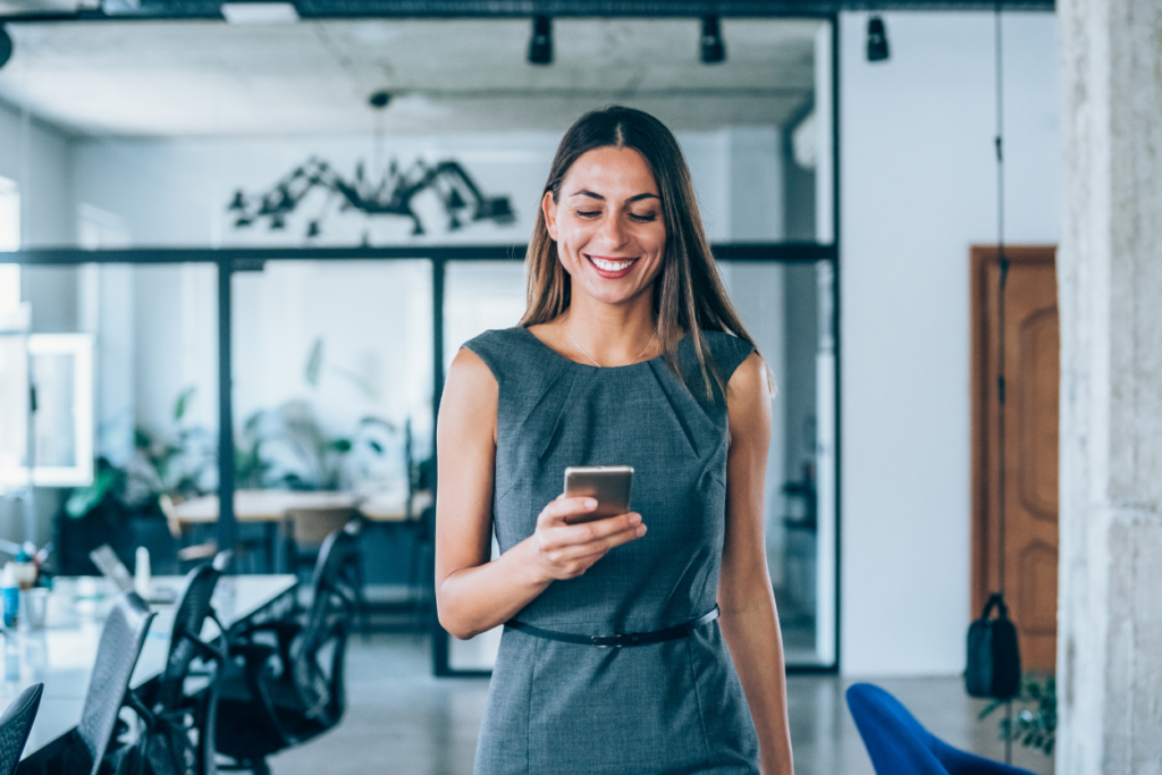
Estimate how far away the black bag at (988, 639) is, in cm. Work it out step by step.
Endpoints: (993, 592), (993, 698)
Real size ≈ 35.2 cm
Size in the image = 698 − 592 = 106 px
Focal length ≈ 840 px
Distance = focal length × real size / size in the image = 840 × 35.2 / 106 = 278.9 cm
